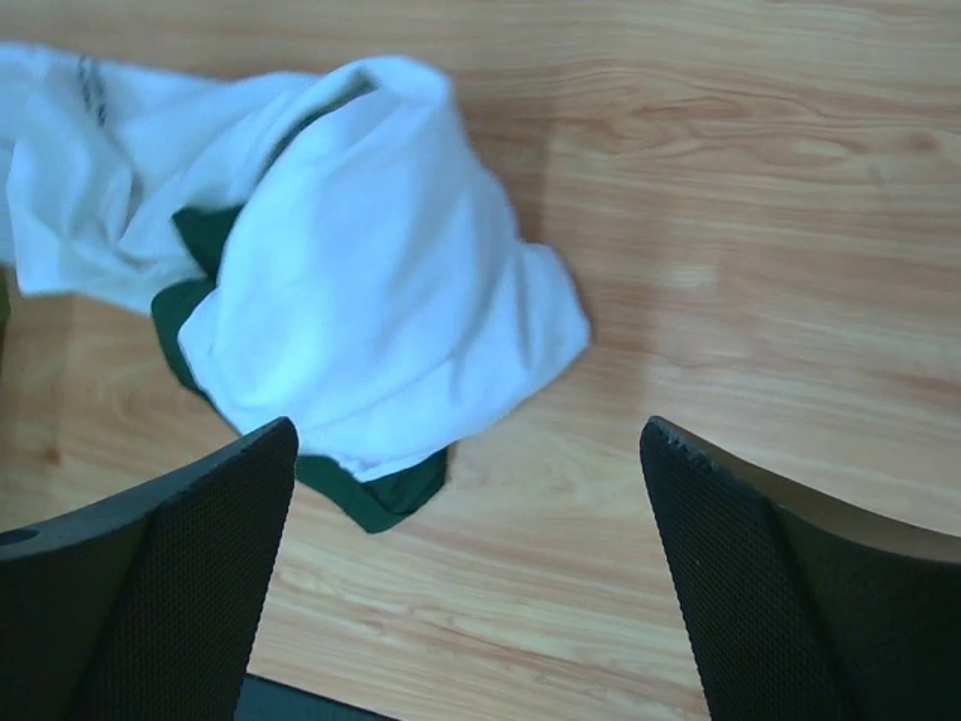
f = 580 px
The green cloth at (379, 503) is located 197 mm from the end effector's fingertips.
